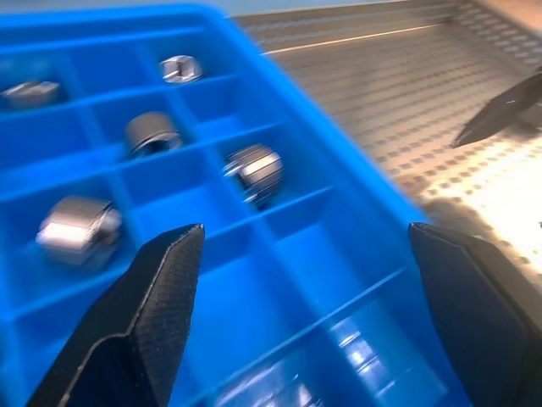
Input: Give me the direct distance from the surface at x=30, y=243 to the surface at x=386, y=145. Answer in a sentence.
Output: In the real scene, the surface at x=30, y=243 and the surface at x=386, y=145 are separated by 0.274 meters, point to point.
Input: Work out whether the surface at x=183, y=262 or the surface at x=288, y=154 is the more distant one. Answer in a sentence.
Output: Comparing how far the surface at x=183, y=262 and the surface at x=288, y=154 are from the camera, the farther is the surface at x=288, y=154.
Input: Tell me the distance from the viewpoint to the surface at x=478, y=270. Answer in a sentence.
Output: The surface at x=478, y=270 lies at roughly 0.070 meters from the camera.
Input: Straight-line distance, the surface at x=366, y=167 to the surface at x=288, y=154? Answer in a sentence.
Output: The estimated distance from the surface at x=288, y=154 to the surface at x=366, y=167 is 0.053 meters.
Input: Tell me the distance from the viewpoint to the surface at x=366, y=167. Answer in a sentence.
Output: From where the picture was taken, the surface at x=366, y=167 is about 0.176 meters away.
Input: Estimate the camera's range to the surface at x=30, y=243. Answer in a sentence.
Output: The distance from the camera to the surface at x=30, y=243 is 0.160 meters.
